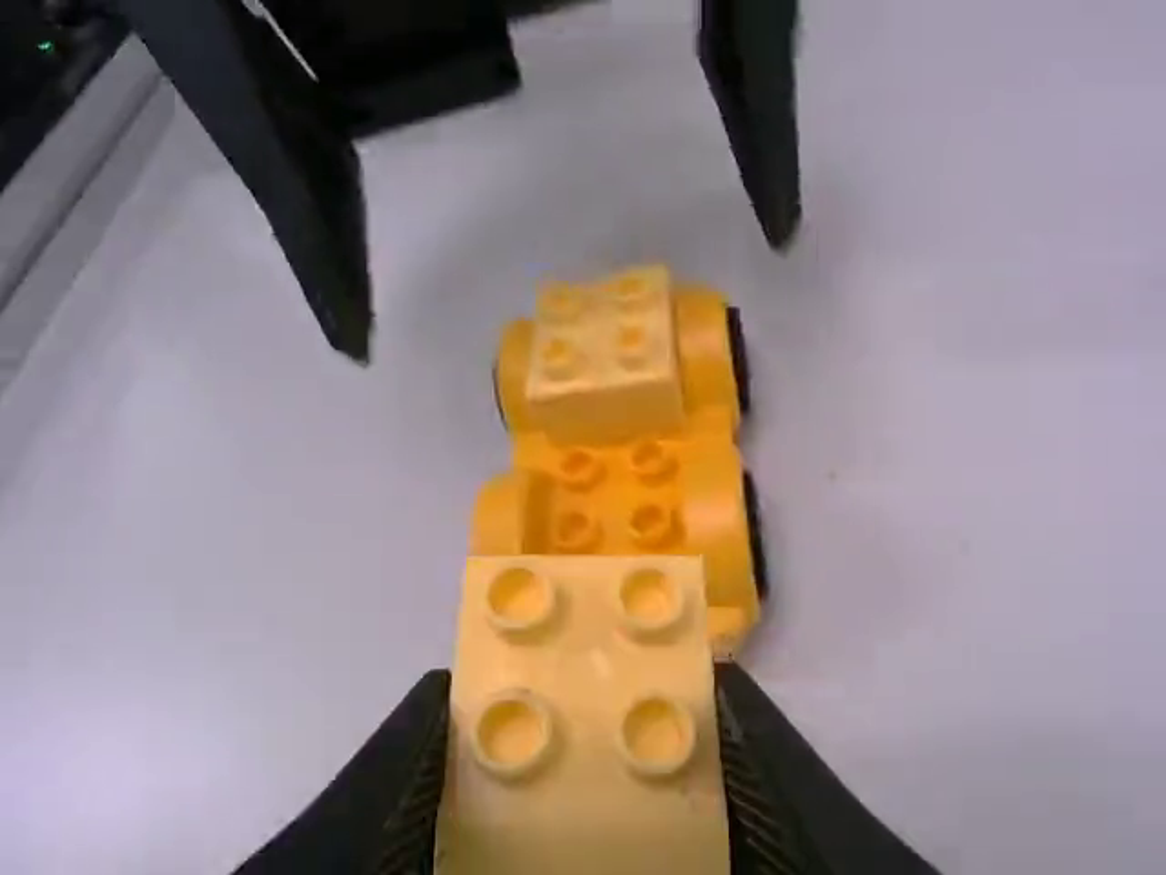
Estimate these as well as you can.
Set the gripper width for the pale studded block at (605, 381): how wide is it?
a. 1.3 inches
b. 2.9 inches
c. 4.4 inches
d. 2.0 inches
a
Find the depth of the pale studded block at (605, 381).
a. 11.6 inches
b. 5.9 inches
b
